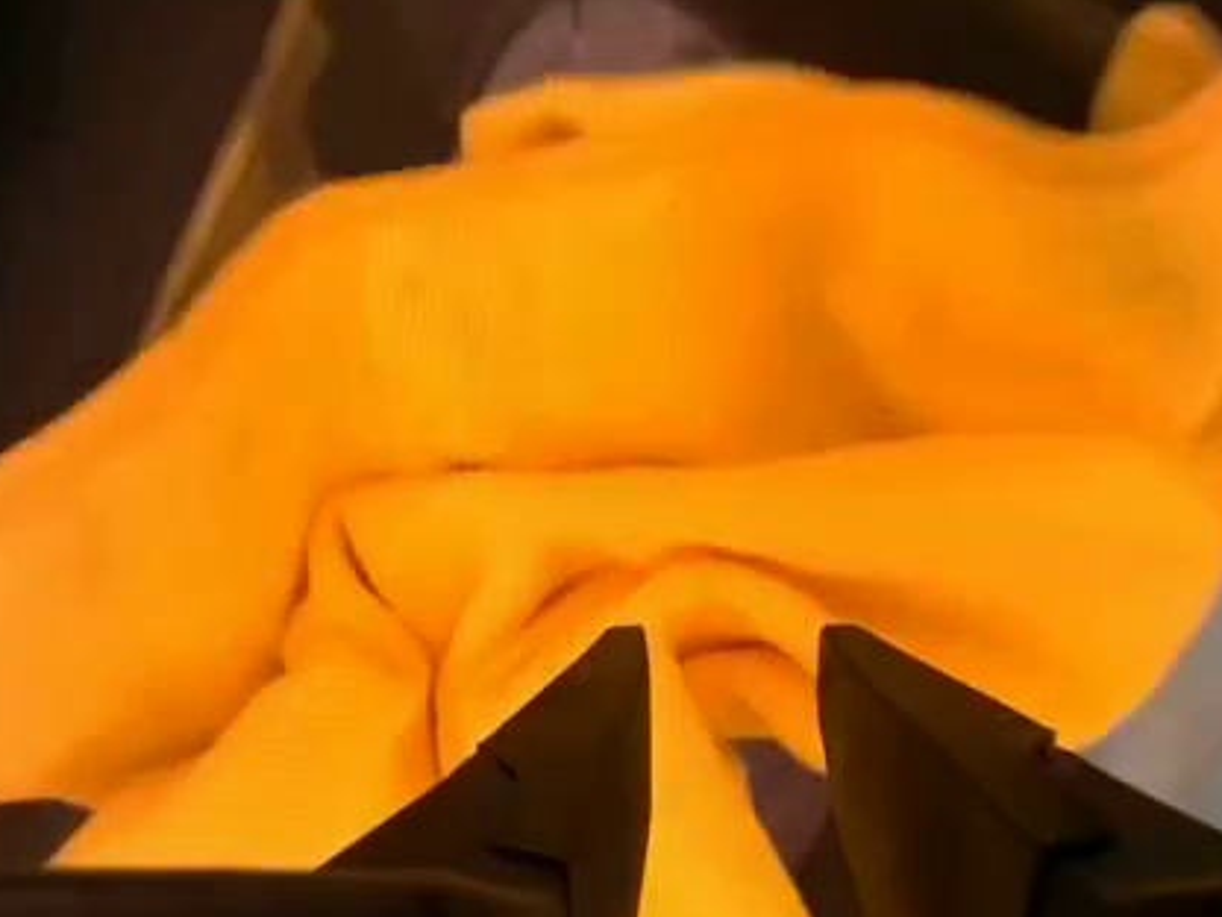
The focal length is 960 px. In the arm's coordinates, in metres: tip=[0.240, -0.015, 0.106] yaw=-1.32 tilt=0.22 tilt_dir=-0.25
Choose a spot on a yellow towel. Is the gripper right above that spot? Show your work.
Yellow towel: pixel (803, 351)
Spot straight below the gripper: (693, 618)
Error right in the image ≈ 0.020 m
Error up in the image ≈ 0.038 m
Image right, in the arm's axes = (cos(yaw), sin(yaw)) = (cos(-1.32), sin(-1.32)) = (0.248, -0.969)
Image up, in the arm's axes = (-sin(yaw), cos(yaw)) = (0.969, 0.248)
Move = error right * image right + error up * image up = 0.020 * (0.248, -0.969) + 0.038 * (0.969, 0.248) = (0.042, -0.010) m
Target = tip + move = (0.240, -0.015) + (0.042, -0.010) = (0.282, -0.025) m
Length of the move = sqrt(0.042^2 + (-0.010)^2) = 0.043 m
Lined up (within 0.02 m)? 0.043 >= 0.02, so no
